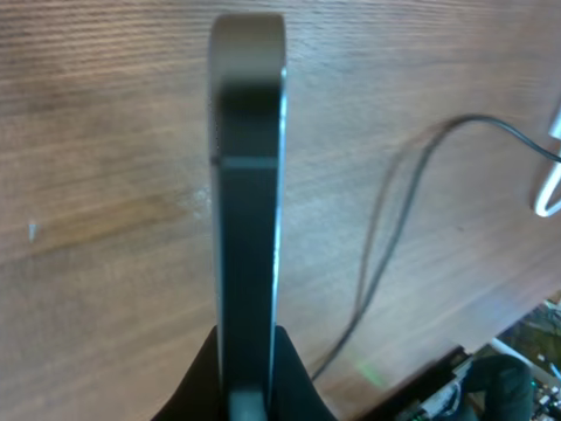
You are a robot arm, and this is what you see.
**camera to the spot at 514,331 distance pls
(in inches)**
About 86.3 inches.

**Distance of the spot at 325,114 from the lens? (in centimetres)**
The camera is 19.4 centimetres from the spot at 325,114.

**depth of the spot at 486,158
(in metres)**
That's 0.322 metres.

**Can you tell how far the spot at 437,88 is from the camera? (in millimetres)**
239 millimetres or so.

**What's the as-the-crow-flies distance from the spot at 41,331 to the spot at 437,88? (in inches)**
My estimate is 9.9 inches.

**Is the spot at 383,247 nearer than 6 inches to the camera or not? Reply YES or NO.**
NO.

